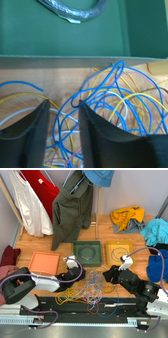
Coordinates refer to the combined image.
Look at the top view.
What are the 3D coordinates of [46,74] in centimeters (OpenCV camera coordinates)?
(-4.2, -1.0, 16.5)

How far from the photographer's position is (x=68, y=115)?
0.555 feet

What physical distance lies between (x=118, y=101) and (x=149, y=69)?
0.278 feet

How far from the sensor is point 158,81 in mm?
279

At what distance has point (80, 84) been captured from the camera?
0.619 ft

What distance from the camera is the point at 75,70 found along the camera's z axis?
0.186 m

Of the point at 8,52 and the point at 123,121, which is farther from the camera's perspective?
the point at 123,121

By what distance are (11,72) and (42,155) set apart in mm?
86

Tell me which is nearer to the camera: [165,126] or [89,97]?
[89,97]

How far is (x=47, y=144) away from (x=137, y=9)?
0.698 ft

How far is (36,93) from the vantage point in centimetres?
15.4

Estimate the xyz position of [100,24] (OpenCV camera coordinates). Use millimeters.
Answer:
(22, -82, 214)

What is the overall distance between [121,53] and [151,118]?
0.361 feet

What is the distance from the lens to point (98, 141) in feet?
0.217

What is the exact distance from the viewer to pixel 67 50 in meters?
0.181

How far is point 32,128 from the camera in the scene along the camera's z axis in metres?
0.076

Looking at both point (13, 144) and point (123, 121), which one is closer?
point (13, 144)
